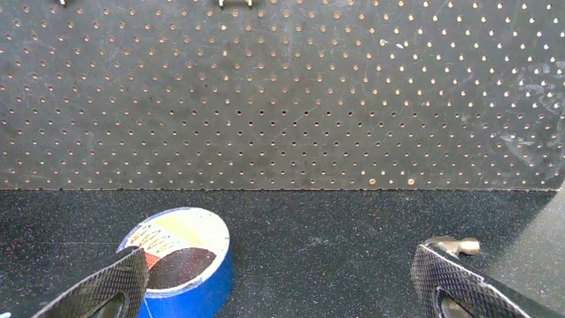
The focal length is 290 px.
> Suppose a robot drags the tape roll at pixel (183, 235) a little to the right. Relative to the image, is that away from the centre or toward the centre?
toward the centre
> Which edge of the photo, right or left, is the tape roll at pixel (183, 235) nearer to?
left
> Which image direction, left or right, takes a centred tool away from the pegboard at pixel (173, 94)?
right
